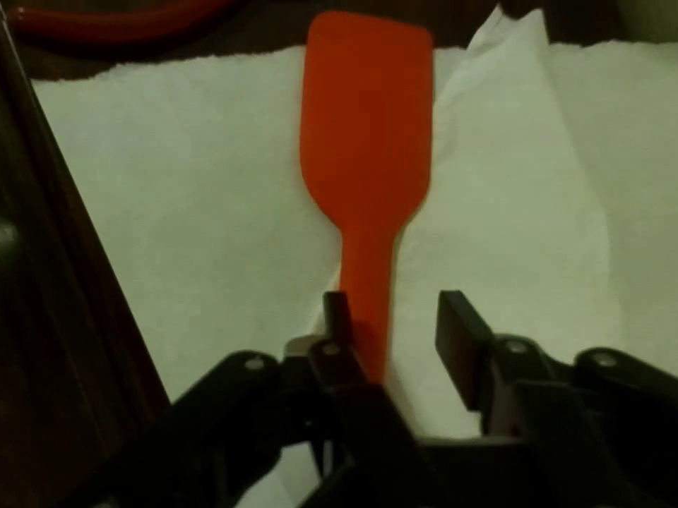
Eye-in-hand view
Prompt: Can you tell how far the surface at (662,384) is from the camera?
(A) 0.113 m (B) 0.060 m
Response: A

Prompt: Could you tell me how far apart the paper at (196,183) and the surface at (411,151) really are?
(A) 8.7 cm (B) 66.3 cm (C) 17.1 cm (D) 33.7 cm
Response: A

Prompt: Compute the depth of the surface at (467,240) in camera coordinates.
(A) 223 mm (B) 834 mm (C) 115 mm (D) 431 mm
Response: A

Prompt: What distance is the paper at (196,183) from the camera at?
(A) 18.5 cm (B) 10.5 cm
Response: A

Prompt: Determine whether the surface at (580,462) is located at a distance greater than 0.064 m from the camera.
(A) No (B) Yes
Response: B

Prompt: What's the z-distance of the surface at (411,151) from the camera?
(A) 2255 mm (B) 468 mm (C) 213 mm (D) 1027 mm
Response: C

